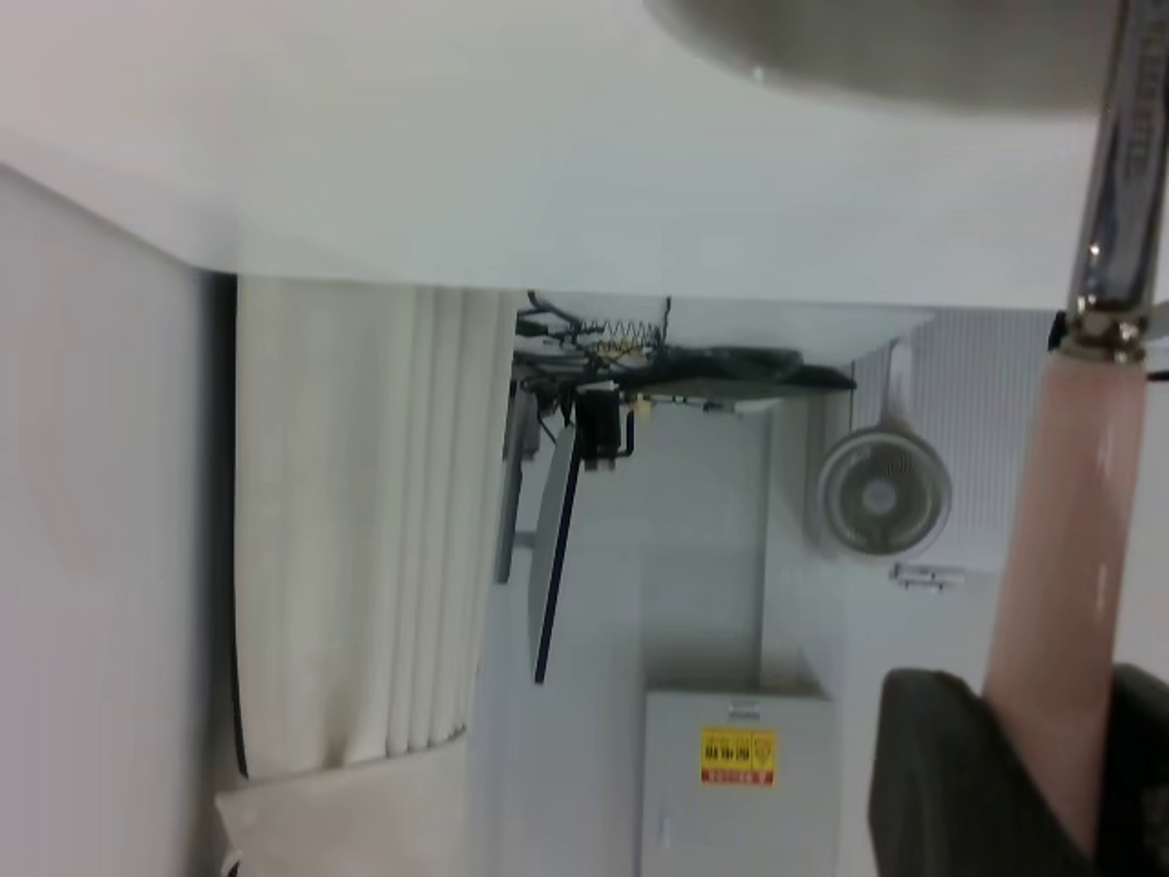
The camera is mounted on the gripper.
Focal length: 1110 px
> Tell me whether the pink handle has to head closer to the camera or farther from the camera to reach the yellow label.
farther
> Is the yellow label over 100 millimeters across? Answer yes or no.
Yes
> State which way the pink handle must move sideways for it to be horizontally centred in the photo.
left
